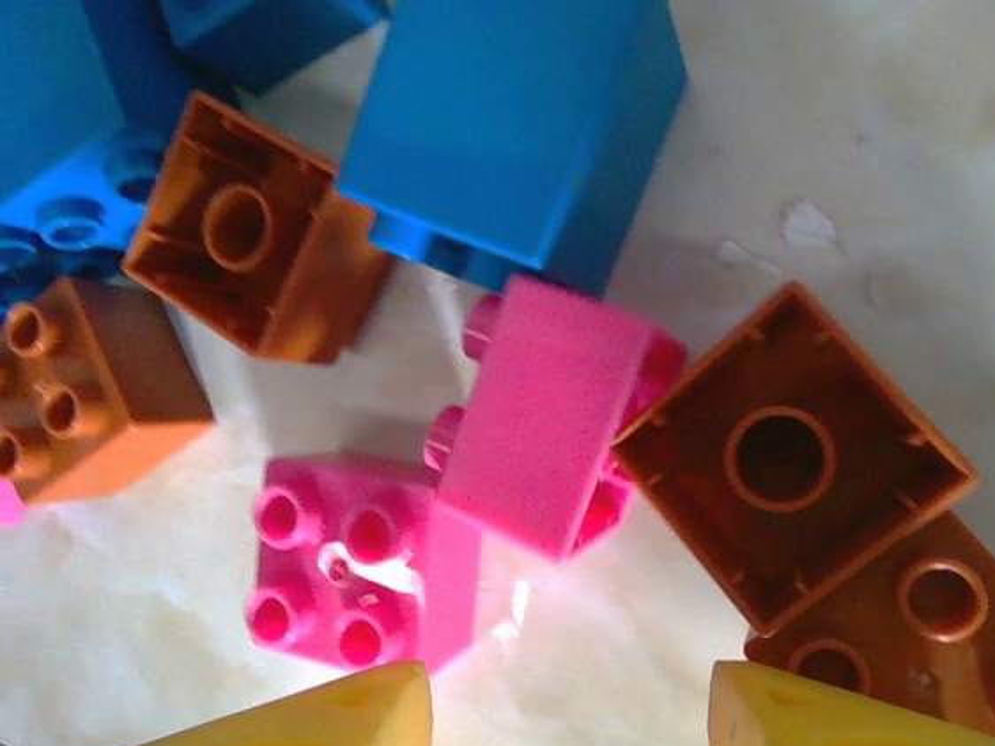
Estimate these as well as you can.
in the image, relative to the orange-brown brick at column 100, row 390, is the blue lego at column 514, row 124 left or right?
[a] right
[b] left
Answer:
a
Should the gripper move right or left so that it ends up closer to the blue brick at column 96, row 80?
[a] right
[b] left
Answer:
b
what move in the camera's directions, left/right, up/down and forward/back, gets the magenta brick at column 572, row 364 to where the blue lego at column 514, row 124 is?
[a] 0.3 in to the left, 1.2 in down, 0.0 in forward
[b] 0.3 in to the left, 1.2 in up, 0.0 in forward
Answer:
b
In this photo, would you say the blue brick at column 96, row 80 is down or up from the orange-brown brick at column 100, row 390?
[a] down
[b] up
Answer:
b
